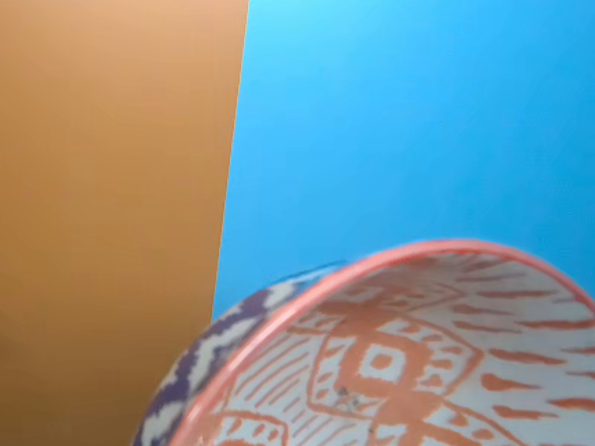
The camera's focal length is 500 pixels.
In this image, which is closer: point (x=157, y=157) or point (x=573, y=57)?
point (x=157, y=157)
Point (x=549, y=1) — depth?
17.3 inches
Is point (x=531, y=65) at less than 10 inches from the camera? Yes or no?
no
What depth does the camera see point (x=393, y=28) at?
16.3 inches
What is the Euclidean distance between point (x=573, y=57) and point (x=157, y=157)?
12.1 inches
